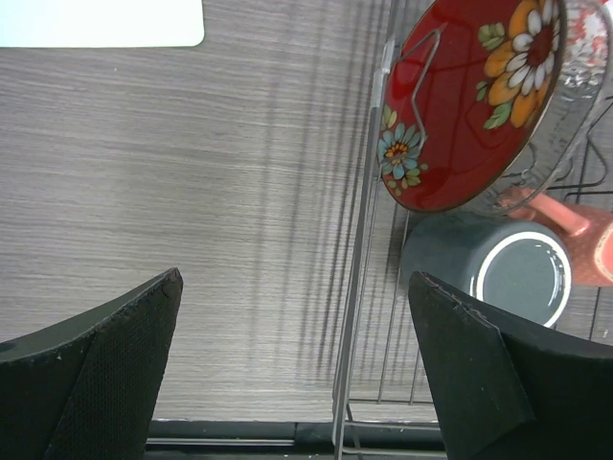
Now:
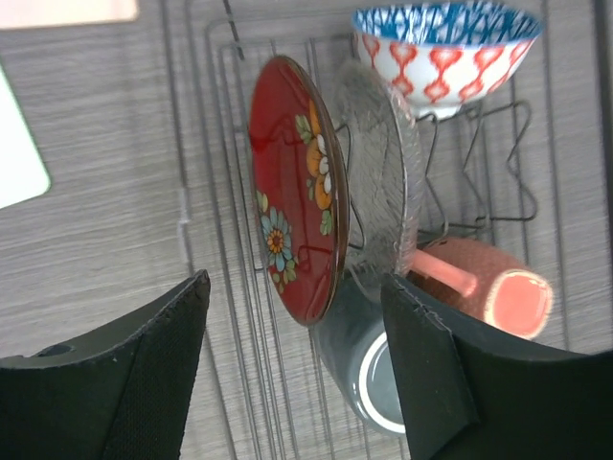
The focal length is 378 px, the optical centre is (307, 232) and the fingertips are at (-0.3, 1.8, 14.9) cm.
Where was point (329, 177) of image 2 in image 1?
[525, 70]
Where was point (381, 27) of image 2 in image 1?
out of view
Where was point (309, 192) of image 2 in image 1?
[479, 93]
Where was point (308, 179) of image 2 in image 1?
[482, 82]
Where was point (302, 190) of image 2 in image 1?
[465, 94]
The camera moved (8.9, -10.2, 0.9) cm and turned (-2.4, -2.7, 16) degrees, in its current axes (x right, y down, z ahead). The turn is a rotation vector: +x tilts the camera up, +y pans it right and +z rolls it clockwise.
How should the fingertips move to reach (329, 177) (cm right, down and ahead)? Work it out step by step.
In image 1: (525, 70)
Lens distortion: small
Corrected for the turn = (525, 70) rotated by (2.4, 2.7, -16) degrees = (496, -13)
Parallax in y = -13 - 177 = -190 px
Pixels from centre = -13 - 232 = -245 px
Depth = (focal length × move down - pixels from centre × move ahead) / parallax = (378 × (-10.2) - (-245) × 0.9) / (-190) = (-3855.6 - (-220.5)) / (-190) = -3635.1 / (-190) = 19.1 cm
Right of the camera = (x - centre x) × depth / focal length = (329 - 307) × 19.1 / 378 = 1.1 cm
Down from the camera = (y - centre y) × depth / focal length = (177 - 232) × 19.1 / 378 = -2.8 cm
From the fingertips = (right, down, depth) - fingertips = (1.1, -2.8, 19.1) - (-0.3, 1.8, 14.9) = (1.4, -4.6, 4.2) cm
Would the fingertips close on that exact spot? no
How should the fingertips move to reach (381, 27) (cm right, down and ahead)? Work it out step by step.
In image 1: out of view, so can't triangulate
Estimated depth ≈ 26.7 cm
Right of the camera = (x - centre x) × depth / focal length = (381 - 307) × 26.7 / 378 = 5.2 cm
Down from the camera = (y - centre y) × depth / focal length = (27 - 232) × 26.7 / 378 = -14.5 cm
From the fingertips = (right, down, depth) - fingertips = (5.2, -14.5, 26.7) - (-0.3, 1.8, 14.9) = (5.5, -16.3, 11.8) cm
Would the fingertips close on that exact spot? no
